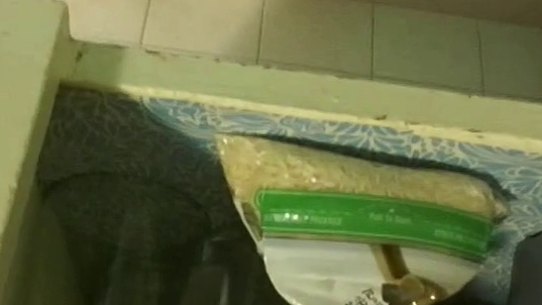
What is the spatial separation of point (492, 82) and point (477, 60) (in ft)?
0.09

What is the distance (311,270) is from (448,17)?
51.8 centimetres

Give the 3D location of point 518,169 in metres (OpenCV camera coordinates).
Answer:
(0.110, 0.008, 0.329)

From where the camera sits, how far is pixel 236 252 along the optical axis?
391 mm

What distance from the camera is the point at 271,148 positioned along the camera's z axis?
0.32 meters

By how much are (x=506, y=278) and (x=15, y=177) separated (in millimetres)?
288

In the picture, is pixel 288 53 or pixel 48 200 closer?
pixel 48 200

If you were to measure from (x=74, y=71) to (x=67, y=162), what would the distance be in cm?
6.2

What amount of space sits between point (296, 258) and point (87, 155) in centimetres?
11.0

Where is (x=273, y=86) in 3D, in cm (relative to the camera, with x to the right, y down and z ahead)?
(0.1, -2.7, 31.1)

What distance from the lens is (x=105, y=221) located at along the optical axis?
0.39 metres

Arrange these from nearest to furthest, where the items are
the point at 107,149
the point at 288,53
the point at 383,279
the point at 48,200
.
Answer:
the point at 383,279 → the point at 107,149 → the point at 48,200 → the point at 288,53

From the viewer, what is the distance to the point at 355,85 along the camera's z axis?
0.32 metres

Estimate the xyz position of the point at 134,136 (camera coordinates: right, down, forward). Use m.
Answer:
(-0.060, -0.006, 0.329)

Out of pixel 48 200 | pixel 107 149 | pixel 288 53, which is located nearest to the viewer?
pixel 107 149

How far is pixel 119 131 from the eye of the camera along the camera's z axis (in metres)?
0.33

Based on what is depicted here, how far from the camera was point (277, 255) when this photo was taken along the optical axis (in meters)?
0.31

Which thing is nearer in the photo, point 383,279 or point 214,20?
point 383,279

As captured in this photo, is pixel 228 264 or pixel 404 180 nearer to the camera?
pixel 404 180

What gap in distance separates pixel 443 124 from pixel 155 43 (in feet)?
1.43

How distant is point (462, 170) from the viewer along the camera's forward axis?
1.094 ft

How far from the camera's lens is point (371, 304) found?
0.31 m

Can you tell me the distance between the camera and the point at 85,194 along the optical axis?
14.68 inches
